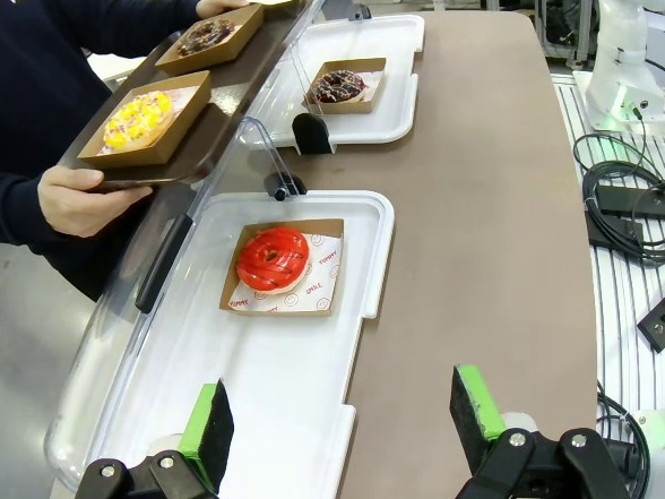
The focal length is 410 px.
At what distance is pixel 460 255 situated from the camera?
1.580ft

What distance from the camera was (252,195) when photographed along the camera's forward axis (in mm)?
593

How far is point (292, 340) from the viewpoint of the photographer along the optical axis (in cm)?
46.4

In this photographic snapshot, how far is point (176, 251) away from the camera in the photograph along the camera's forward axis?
32.9cm

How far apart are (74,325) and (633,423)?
2253mm

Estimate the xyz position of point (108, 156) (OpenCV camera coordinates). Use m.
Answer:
(-0.228, -0.096, 0.368)

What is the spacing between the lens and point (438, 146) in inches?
23.51

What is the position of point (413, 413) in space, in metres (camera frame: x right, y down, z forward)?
(0.083, 0.167, 0.390)

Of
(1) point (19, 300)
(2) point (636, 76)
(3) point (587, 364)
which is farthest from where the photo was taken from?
(1) point (19, 300)

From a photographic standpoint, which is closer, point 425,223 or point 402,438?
point 402,438

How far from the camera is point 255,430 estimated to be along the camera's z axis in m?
0.408

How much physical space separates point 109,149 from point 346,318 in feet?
1.044

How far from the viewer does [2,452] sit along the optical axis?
1454mm

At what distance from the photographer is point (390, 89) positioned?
69.2cm

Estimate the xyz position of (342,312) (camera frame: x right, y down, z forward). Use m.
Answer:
(0.011, 0.072, 0.463)

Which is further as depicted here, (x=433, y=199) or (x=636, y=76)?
(x=636, y=76)

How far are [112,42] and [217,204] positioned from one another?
0.374 m

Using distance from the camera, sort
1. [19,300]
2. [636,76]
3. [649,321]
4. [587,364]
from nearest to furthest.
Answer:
[587,364] → [649,321] → [636,76] → [19,300]

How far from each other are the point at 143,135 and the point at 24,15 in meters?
0.381

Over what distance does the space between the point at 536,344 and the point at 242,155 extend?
0.545m

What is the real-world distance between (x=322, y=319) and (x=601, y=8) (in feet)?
2.668

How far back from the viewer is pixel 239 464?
38.8cm

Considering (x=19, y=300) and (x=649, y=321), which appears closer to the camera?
(x=649, y=321)
